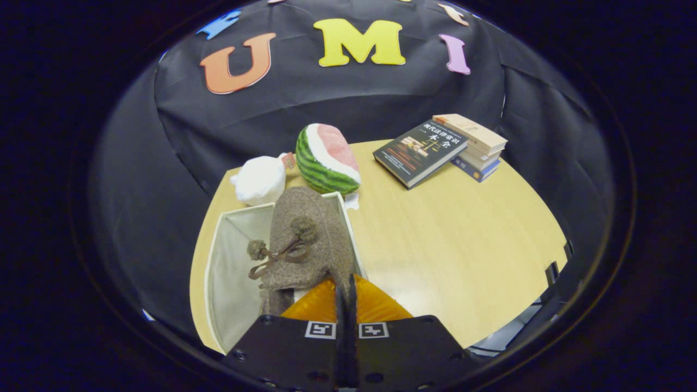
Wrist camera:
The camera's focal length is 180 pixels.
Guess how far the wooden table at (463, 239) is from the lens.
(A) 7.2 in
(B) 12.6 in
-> (B) 12.6 in
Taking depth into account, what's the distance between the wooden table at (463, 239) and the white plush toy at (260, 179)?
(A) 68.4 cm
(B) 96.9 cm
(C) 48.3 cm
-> (C) 48.3 cm
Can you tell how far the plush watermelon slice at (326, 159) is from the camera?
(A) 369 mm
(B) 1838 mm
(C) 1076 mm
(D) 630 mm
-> (A) 369 mm
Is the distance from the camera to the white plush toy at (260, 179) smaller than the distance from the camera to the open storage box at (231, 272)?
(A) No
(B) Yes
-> (A) No
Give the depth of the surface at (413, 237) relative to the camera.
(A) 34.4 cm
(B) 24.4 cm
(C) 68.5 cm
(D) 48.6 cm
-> (A) 34.4 cm
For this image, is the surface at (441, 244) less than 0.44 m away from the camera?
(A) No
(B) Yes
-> (B) Yes
